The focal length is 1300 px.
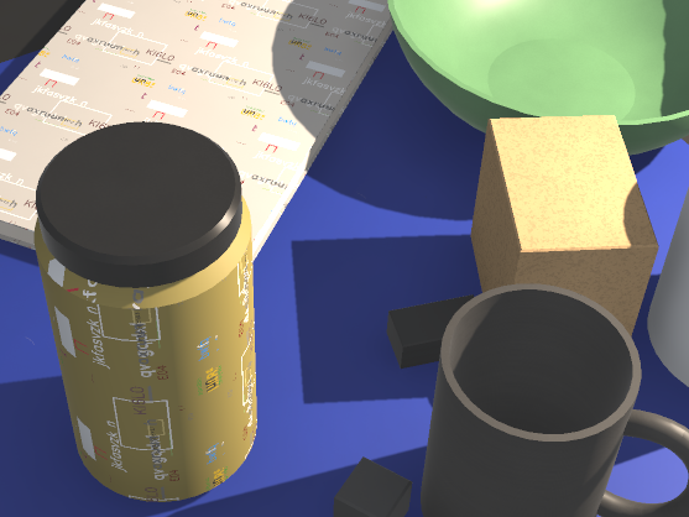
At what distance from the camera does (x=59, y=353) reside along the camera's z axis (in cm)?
47.2

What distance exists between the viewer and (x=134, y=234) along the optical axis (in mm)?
421

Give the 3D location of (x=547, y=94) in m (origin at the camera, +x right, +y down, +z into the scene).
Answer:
(0.108, -0.087, 0.692)

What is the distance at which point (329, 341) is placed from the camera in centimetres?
57.7

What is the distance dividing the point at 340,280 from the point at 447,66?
0.155m

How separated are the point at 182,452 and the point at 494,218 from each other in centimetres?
17.3

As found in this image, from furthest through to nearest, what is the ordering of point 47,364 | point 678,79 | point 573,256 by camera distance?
point 678,79 → point 47,364 → point 573,256

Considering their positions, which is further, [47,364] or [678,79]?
[678,79]

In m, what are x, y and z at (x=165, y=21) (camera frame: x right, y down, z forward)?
(-0.097, -0.129, 0.707)

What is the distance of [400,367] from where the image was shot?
0.568 meters

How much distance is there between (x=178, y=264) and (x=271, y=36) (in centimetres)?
30.7

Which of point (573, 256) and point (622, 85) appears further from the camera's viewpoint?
point (622, 85)

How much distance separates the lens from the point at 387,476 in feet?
1.654

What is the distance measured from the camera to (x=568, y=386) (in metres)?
0.508

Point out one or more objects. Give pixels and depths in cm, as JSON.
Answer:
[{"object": "box", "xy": [563, 212], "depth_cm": 53.1}, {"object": "jar", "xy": [151, 306], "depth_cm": 42.6}, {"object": "bowl", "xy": [583, 36], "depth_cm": 72.5}]

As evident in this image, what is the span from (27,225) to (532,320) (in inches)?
9.71

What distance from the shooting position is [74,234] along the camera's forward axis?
420 millimetres

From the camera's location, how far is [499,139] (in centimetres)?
55.9
